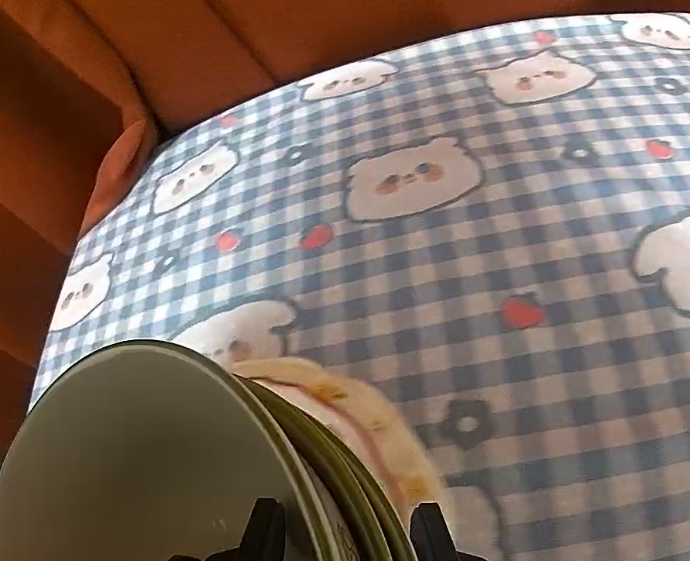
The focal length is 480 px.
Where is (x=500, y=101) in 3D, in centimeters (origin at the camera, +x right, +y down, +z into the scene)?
(12.6, -15.5, 36.5)

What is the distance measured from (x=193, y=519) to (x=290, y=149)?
350 millimetres

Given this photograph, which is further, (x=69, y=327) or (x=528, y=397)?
(x=69, y=327)

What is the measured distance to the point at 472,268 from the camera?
0.918 feet

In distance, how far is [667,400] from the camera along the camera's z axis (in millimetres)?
195

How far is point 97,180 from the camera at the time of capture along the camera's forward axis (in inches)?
19.04

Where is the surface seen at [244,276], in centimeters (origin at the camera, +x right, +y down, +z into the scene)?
(-7.3, -0.4, 34.5)

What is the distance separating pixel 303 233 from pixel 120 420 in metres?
0.244

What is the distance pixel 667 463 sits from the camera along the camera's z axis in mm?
178

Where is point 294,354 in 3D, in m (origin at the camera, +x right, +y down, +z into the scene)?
(-0.031, 0.045, 0.288)

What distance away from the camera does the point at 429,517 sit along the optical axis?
0.322 feet

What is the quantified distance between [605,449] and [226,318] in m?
0.253

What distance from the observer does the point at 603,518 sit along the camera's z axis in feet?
0.575

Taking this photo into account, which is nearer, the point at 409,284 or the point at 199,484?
the point at 199,484

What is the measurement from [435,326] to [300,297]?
94 millimetres

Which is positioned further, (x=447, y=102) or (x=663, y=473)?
(x=447, y=102)

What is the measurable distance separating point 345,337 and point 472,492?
117 mm

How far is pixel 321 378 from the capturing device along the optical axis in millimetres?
222

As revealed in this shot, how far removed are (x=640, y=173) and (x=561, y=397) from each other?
0.177 meters

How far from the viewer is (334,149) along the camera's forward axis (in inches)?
15.58

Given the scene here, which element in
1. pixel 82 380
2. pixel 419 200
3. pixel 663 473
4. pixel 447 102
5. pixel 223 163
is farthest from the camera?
pixel 223 163

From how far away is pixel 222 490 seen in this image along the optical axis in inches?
4.73

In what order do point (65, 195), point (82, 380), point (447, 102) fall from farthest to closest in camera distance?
1. point (65, 195)
2. point (447, 102)
3. point (82, 380)
